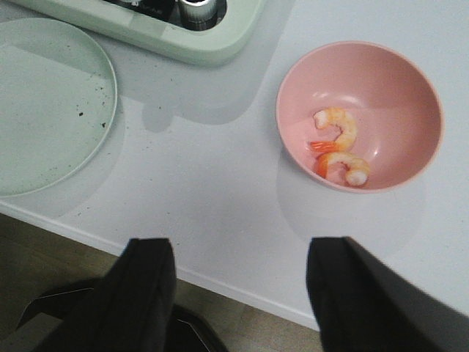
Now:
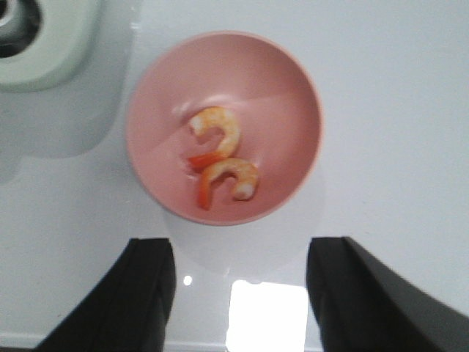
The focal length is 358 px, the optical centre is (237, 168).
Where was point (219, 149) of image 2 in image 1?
[337, 141]
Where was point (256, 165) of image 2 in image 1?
[368, 161]
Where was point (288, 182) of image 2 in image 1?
[401, 174]
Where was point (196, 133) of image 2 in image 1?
[319, 125]
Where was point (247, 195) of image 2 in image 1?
[360, 181]
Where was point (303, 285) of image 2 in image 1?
hidden
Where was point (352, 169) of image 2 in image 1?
[453, 189]
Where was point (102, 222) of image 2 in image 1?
[224, 180]
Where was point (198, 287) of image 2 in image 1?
[293, 256]
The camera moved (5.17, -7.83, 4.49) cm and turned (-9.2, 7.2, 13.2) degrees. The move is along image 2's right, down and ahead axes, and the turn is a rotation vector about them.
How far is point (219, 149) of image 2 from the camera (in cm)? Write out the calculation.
Match in image 1: (337, 141)
Lens distortion: small
Without the rotation = (337, 141) rotated by (9.2, -7.2, -13.2) degrees = (277, 67)
Disparity in y = 67 - 149 = -82 px
Pixels from centre = 67 - 168 = -101 px
Depth = (focal length · move down - pixels from centre · move ahead) / disparity = (358 · (-7.83) - (-101) · 4.49) / (-82) = (-2803.14 - (-453.49)) / (-82) = -2349.65 / (-82) = 28.7 cm
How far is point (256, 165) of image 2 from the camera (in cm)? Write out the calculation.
Match in image 1: (368, 161)
Lens distortion: small
Without the rotation = (368, 161) rotated by (9.2, -7.2, -13.2) degrees = (310, 80)
Disparity in y = 80 - 165 = -85 px
Pixels from centre = 80 - 168 = -88 px
Depth = (focal length · move down - pixels from centre · move ahead) / disparity = (358 · (-7.83) - (-88) · 4.49) / (-85) = (-2803.14 - (-395.12)) / (-85) = -2408.02 / (-85) = 28.3 cm
